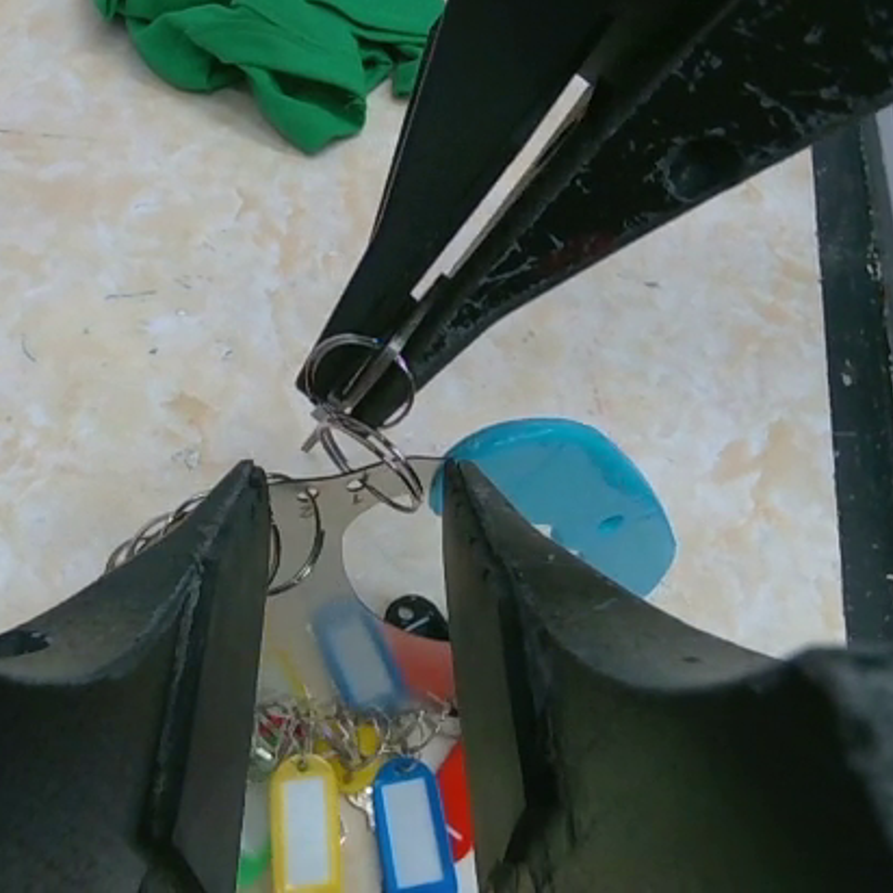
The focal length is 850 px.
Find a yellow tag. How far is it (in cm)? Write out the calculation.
Position in the image: (304, 796)
Edge pixels: (272, 826), (339, 822)
Apparent size = √((339 − 272)² + (826 − 822)²) = 67 px
Physical size ≈ 2.1 cm
Depth = focal length × physical size ÷ apparent size = 850 × 2.1 ÷ 67 = 26.6 cm
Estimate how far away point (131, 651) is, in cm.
6.9
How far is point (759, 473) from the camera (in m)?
0.36
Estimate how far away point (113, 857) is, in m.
0.07
